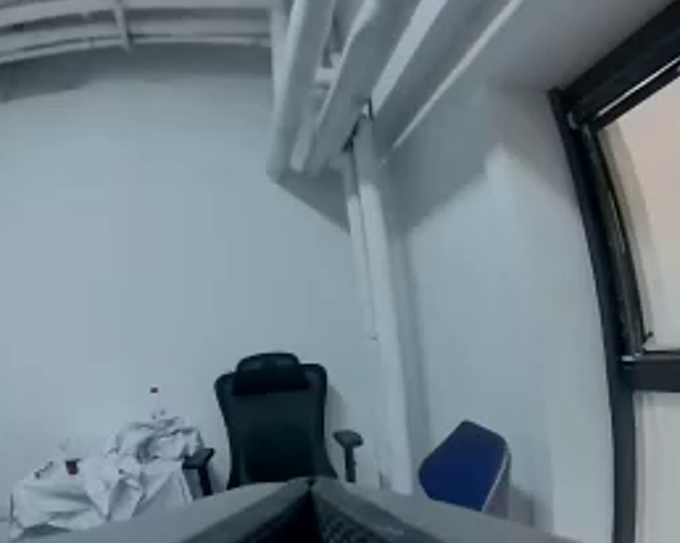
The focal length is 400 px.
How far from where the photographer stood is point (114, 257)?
170.1 centimetres

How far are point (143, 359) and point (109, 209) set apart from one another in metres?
0.743

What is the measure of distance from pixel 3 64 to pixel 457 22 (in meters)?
2.408

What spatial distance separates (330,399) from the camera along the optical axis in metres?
1.846

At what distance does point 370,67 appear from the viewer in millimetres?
1203

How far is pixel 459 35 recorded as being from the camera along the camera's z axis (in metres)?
1.158

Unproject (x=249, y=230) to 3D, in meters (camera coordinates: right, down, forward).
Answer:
(-0.443, -0.201, 1.899)

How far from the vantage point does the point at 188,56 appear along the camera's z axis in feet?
6.548

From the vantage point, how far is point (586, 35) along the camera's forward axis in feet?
2.893

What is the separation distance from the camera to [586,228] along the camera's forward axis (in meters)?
1.045

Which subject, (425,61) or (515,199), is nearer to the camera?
(515,199)

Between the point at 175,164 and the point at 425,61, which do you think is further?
the point at 175,164

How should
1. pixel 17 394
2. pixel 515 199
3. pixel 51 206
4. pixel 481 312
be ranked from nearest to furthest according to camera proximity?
1. pixel 515 199
2. pixel 481 312
3. pixel 17 394
4. pixel 51 206

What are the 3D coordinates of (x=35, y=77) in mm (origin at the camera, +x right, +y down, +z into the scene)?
(-1679, -1101, 1749)

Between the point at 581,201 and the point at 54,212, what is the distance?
2165 millimetres

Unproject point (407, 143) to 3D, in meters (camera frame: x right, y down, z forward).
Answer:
(0.288, -0.545, 1.650)

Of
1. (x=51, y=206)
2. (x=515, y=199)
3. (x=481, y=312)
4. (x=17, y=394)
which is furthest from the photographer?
(x=51, y=206)

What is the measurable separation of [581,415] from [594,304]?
30.7cm

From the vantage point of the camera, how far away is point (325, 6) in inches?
37.50

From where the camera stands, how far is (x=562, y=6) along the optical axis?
0.801m

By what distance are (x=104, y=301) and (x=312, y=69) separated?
4.420 ft

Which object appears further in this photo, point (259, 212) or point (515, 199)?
point (259, 212)

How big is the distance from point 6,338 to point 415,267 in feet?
6.217
